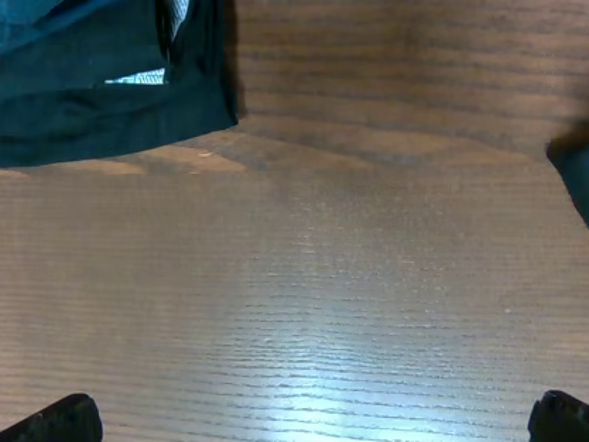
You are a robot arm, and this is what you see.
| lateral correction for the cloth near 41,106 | left |
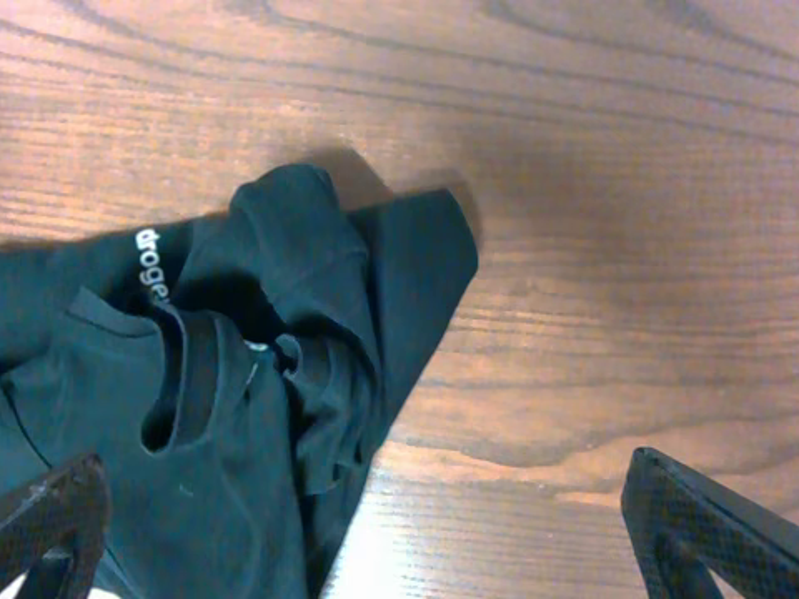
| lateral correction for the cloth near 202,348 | left |
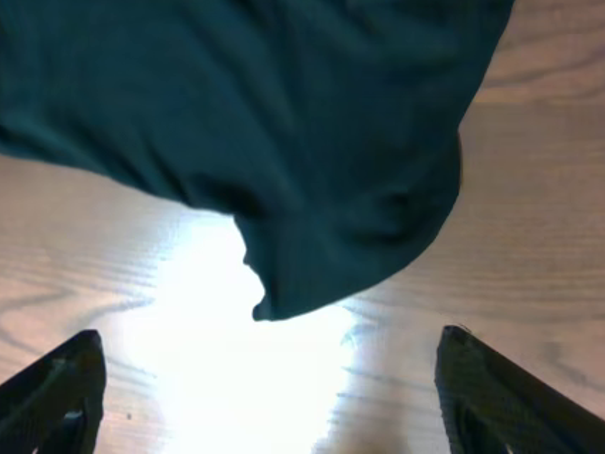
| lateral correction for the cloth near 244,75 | left |
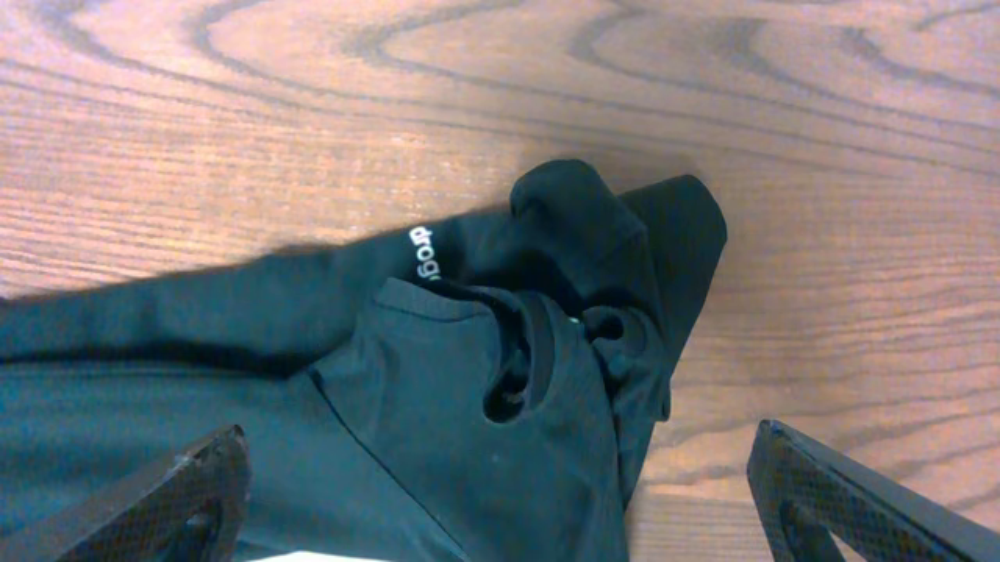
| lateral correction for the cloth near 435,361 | left |
